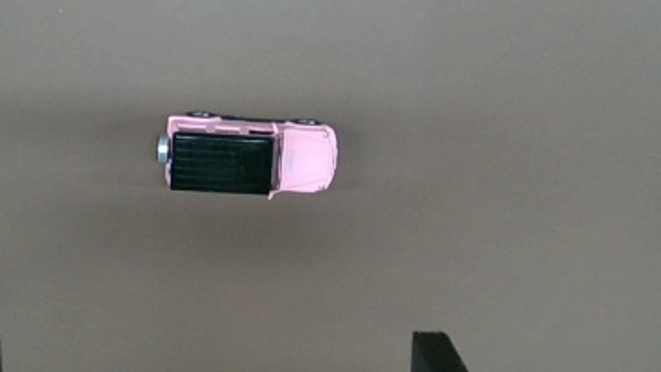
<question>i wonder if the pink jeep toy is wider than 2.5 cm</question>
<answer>Yes</answer>
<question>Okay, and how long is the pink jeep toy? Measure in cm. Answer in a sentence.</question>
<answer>Measured end to end, the pink jeep toy is approximately 13.2 cm.</answer>
